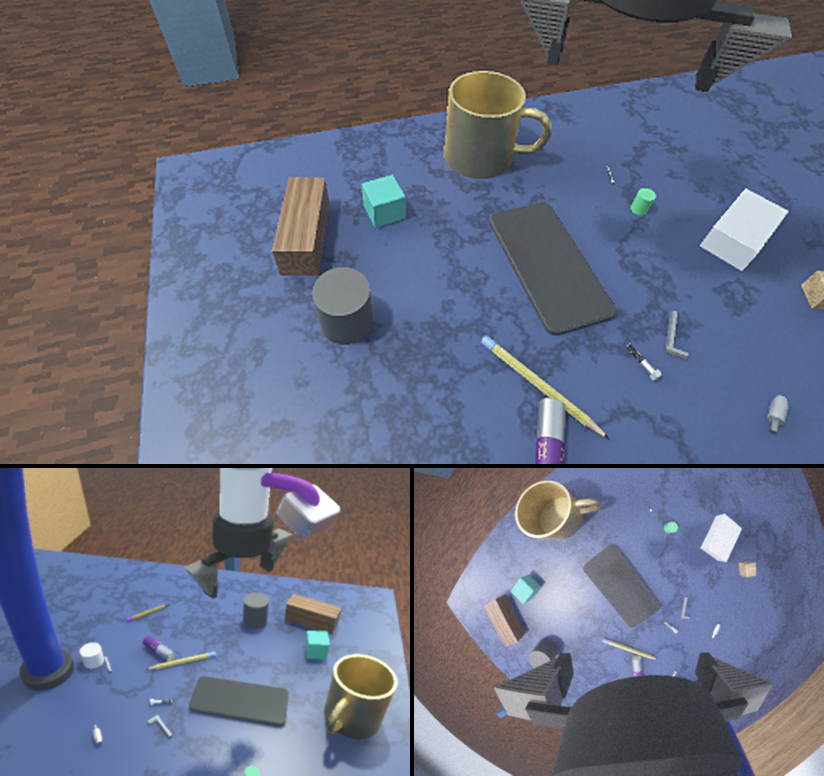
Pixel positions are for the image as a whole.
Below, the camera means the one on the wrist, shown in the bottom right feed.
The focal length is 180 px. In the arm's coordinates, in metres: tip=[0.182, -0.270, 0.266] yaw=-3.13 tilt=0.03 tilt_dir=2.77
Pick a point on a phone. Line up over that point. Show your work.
Phone: pixel (621, 586)
Where the gripper would land: (624, 590)
Offset right in the image ≈ -0.005 m
Offset up in the image ≈ 0.007 m
Image right, in the arm's axes = (cos(yaw), sin(yaw)) = (cos(-3.13), sin(-3.13)) = (-1.000, -0.012)
Image up, in the arm's axes = (-sin(yaw), cos(yaw)) = (0.012, -1.000)
Move = offset right × image right + offset up × image up = -0.005 × (-1.000, -0.012) + 0.007 × (0.012, -1.000) = (0.005, -0.007) m
New position = tip + move = (0.182, -0.270) + (0.005, -0.007) = (0.187, -0.277) m
Distance to move = √(0.005² + (-0.007)²) = 0.009 m
Lined up before the move (within 0.02 m)? 0.009 < 0.02, so yes
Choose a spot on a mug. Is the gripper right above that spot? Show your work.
Mug: pixel (551, 511)
Where the gripper would land: (624, 590)
Offset right in the image ≈ -0.130 m
Offset up in the image ≈ 0.153 m
Image right, in the arm's axes = (cos(yaw), sin(yaw)) = (cos(-3.13), sin(-3.13)) = (-1.000, -0.012)
Image up, in the arm's axes = (-sin(yaw), cos(yaw)) = (0.012, -1.000)
Move = offset right × image right + offset up × image up = -0.130 × (-1.000, -0.012) + 0.153 × (0.012, -1.000) = (0.132, -0.151) m
New position = tip + move = (0.182, -0.270) + (0.132, -0.151) = (0.314, -0.421) m
Distance to move = √(0.132² + (-0.151)²) = 0.201 m
Lined up (within 0.02 m)? 0.201 ≥ 0.02, so no
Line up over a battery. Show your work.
Battery: pixel (636, 665)
Where the gripper would land: (624, 590)
Offset right in the image ≈ 0.027 m
Offset up in the image ≈ -0.157 m
Image right, in the arm's axes = (cos(yaw), sin(yaw)) = (cos(-3.13), sin(-3.13)) = (-1.000, -0.012)
Image up, in the arm's axes = (-sin(yaw), cos(yaw)) = (0.012, -1.000)
Move = offset right × image right + offset up × image up = 0.027 × (-1.000, -0.012) + (-0.157) × (0.012, -1.000) = (-0.029, 0.157) m
New position = tip + move = (0.182, -0.270) + (-0.029, 0.157) = (0.153, -0.113) m
Distance to move = √((-0.029)² + 0.157²) = 0.160 m
Lined up before the move (within 0.02 m)? 0.160 ≥ 0.02, so no
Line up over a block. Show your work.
Block: pixel (525, 588)
Where the gripper would land: (624, 590)
Offset right in the image ≈ -0.177 m
Offset up in the image ≈ 0.016 m
Image right, in the arm's axes = (cos(yaw), sin(yaw)) = (cos(-3.13), sin(-3.13)) = (-1.000, -0.012)
Image up, in the arm's axes = (-sin(yaw), cos(yaw)) = (0.012, -1.000)
Move = offset right × image right + offset up × image up = -0.177 × (-1.000, -0.012) + 0.016 × (0.012, -1.000) = (0.177, -0.014) m
New position = tip + move = (0.182, -0.270) + (0.177, -0.014) = (0.359, -0.284) m
Distance to move = √(0.177² + (-0.014)²) = 0.178 m
Lined up before the move (within 0.02 m)? 0.178 ≥ 0.02, so no
